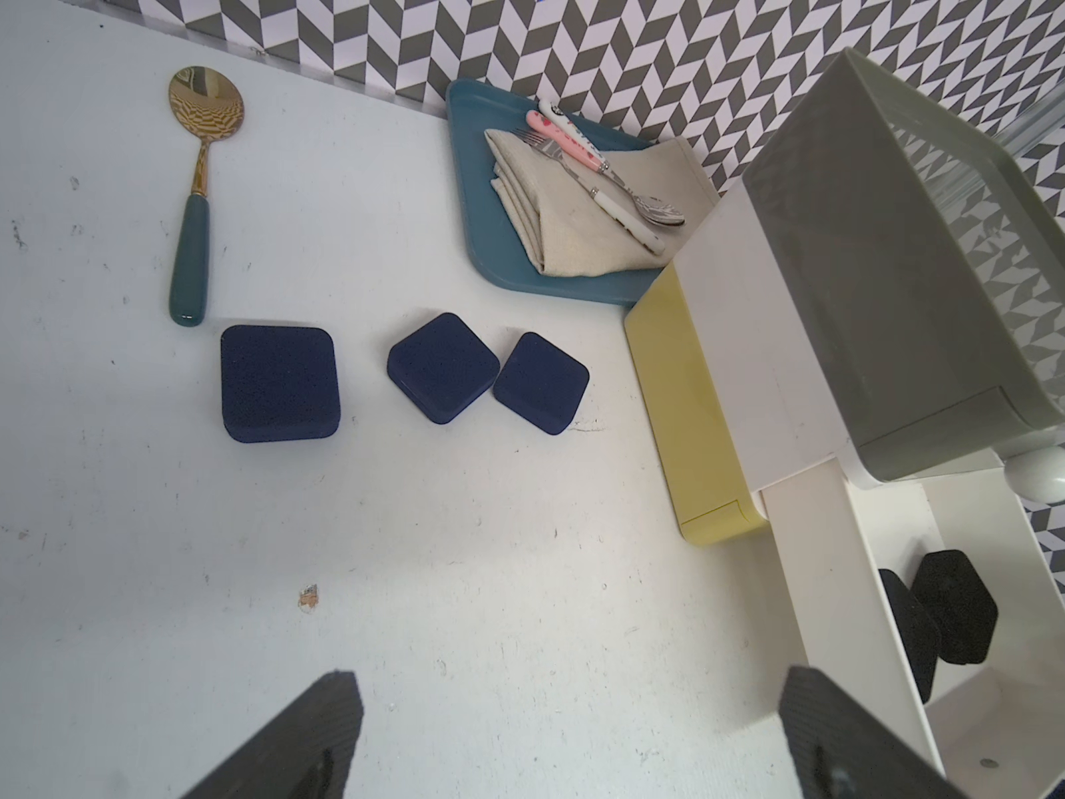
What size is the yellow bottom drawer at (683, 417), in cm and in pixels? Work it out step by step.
Physical size ≈ 18.8 cm
Endpoints: (641, 299), (728, 539)
Apparent size = √((728 - 641)² + (539 - 299)²) = 255 px
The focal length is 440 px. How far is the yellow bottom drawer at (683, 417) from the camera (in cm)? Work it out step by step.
Depth = focal length · physical size / apparent size = 440 · 18.8 / 255 = 32.4 cm
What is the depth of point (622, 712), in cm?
28.0
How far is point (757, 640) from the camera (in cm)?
34.2
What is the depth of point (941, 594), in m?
0.309
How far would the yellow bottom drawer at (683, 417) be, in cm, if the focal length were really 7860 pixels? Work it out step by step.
Depth = focal length · physical size / apparent size = 7860 · 18.8 / 255 = 579.5 cm
